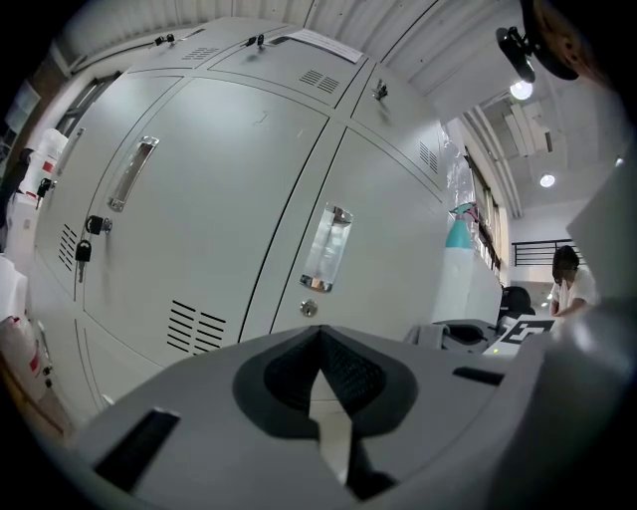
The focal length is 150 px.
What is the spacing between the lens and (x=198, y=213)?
0.13 m

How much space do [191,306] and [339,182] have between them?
0.23m

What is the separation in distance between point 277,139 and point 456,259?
16.03 inches

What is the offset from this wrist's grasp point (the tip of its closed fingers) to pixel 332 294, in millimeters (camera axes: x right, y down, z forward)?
(7, -5, 74)

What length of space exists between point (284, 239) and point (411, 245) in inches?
8.25

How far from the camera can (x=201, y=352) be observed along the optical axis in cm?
12.8

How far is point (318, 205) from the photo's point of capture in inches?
7.07

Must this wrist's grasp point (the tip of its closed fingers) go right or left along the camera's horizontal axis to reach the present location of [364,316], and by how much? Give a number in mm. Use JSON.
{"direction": "right", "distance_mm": 54}

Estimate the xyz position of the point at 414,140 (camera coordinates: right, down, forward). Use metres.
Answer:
(0.217, -0.265, 0.263)

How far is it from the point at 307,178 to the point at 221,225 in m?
0.12

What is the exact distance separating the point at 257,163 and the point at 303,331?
184 mm

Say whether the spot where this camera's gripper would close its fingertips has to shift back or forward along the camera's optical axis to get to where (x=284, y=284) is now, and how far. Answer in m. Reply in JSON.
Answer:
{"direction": "forward", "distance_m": 0.054}

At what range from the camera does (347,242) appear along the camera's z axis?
0.19 m

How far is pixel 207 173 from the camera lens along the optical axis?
0.447ft

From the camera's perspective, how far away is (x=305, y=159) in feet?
0.57

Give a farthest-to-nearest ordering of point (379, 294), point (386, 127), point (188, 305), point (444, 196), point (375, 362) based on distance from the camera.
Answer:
point (444, 196)
point (386, 127)
point (379, 294)
point (188, 305)
point (375, 362)

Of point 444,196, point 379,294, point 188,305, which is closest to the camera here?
point 188,305

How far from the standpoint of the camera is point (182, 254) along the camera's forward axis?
5.02 inches

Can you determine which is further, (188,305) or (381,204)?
(381,204)

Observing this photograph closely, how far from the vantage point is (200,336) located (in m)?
0.13

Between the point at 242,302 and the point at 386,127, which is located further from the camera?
the point at 386,127

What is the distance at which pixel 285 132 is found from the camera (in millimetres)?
167

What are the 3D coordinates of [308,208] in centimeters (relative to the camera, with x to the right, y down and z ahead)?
(-1.5, -5.6, 17.5)

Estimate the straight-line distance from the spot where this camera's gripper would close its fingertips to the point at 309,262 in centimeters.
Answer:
8.2

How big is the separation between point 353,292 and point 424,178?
28.5cm

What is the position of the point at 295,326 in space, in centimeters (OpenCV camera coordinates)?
(-3.0, 8.4, 16.6)

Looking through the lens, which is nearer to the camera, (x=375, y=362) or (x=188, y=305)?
(x=375, y=362)
